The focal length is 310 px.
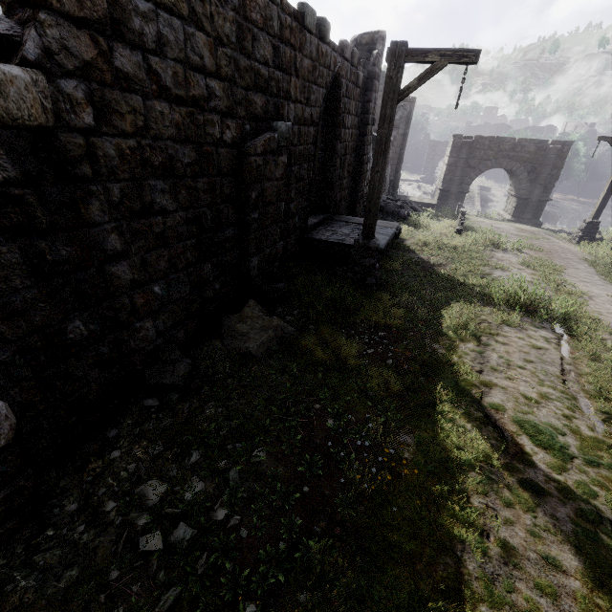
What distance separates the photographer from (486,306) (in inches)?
270

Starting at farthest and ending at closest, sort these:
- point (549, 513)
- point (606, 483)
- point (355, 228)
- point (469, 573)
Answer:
point (355, 228) > point (606, 483) > point (549, 513) > point (469, 573)

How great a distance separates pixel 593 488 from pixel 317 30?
9012 mm

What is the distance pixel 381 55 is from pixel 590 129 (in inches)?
3133

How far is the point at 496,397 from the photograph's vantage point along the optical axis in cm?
434

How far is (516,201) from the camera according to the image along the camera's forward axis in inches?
916

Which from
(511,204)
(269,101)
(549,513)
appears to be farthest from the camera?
(511,204)

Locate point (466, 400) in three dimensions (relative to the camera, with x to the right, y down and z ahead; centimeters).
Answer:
(224, 132, 429)

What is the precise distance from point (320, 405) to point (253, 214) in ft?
11.4

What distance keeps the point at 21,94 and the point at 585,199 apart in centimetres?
7603

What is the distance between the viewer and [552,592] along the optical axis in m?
2.46

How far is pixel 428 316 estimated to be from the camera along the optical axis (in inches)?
259

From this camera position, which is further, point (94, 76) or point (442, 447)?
point (442, 447)

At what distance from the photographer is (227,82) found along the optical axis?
443 cm

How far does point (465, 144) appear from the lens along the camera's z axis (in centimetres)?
2225

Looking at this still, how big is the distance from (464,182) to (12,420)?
1084 inches

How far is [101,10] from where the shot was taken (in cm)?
271

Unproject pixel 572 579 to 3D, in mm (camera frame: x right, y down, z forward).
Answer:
(2218, 2282, 2549)

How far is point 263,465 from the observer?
3.43 meters

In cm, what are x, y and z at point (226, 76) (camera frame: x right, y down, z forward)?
(-114, -329, 438)

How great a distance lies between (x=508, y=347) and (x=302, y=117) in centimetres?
647

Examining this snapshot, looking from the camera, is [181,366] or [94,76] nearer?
[94,76]

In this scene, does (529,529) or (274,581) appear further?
(529,529)
